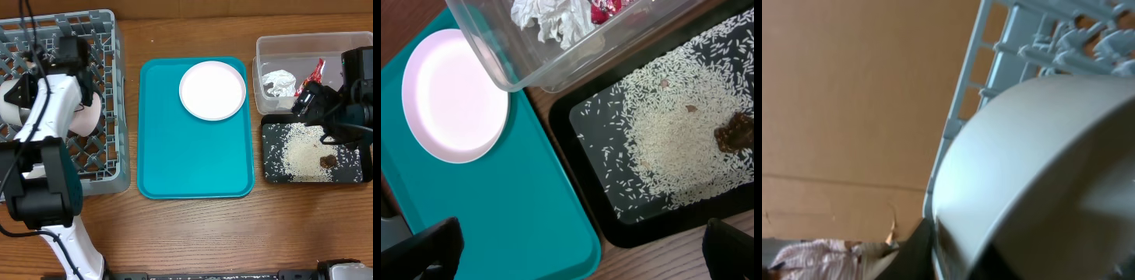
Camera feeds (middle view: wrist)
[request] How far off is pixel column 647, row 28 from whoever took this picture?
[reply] Roughly 10.7 in from the viewpoint.
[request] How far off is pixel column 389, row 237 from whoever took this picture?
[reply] Roughly 17.2 in from the viewpoint.
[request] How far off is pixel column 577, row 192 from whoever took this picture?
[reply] Roughly 13.0 in from the viewpoint.
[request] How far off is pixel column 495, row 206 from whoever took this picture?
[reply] Roughly 15.1 in from the viewpoint.
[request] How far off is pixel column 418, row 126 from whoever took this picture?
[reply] Roughly 15.6 in from the viewpoint.
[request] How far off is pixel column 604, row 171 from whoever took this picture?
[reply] Roughly 12.4 in from the viewpoint.
